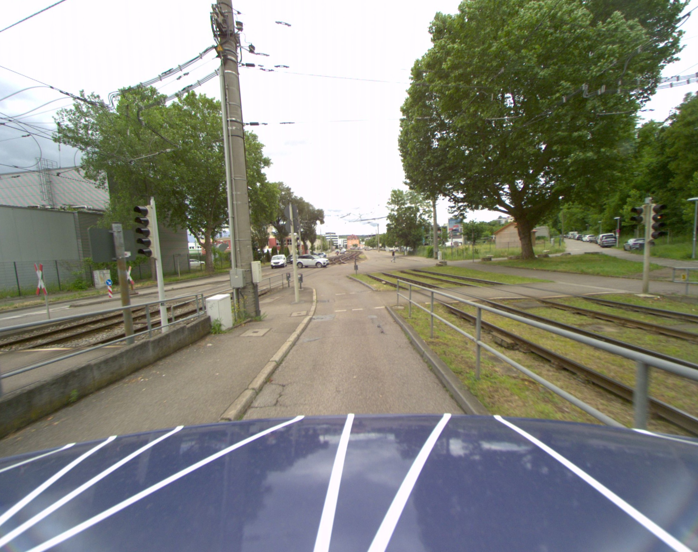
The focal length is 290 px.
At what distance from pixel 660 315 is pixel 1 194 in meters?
54.7

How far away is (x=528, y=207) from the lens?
85.7 ft

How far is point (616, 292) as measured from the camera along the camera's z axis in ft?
34.6

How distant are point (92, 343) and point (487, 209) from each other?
83.6ft

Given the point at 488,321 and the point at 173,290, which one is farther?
the point at 173,290

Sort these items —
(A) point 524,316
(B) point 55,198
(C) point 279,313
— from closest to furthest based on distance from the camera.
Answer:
1. (A) point 524,316
2. (C) point 279,313
3. (B) point 55,198

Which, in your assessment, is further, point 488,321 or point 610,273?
point 610,273

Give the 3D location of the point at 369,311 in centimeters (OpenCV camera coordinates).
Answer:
(69, 122, 966)

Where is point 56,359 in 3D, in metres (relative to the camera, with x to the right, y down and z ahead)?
(-7.84, 2.23, 7.77)

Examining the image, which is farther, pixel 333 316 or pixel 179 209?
pixel 179 209

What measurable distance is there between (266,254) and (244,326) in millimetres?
57719

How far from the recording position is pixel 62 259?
26415 millimetres

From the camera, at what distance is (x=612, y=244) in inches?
1633

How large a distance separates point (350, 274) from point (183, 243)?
28735 millimetres

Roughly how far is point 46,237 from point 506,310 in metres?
35.7

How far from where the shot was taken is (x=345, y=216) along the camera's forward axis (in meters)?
37.6

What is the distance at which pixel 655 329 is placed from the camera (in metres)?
6.72

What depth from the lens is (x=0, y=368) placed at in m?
7.29

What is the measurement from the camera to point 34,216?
24.4m

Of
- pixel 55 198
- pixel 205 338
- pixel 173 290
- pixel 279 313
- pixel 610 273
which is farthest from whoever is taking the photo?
pixel 55 198

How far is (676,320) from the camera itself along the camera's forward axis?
7.24 m

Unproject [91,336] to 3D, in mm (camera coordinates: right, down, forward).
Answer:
(-9121, 2147, 10246)

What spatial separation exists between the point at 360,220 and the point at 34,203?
38349mm
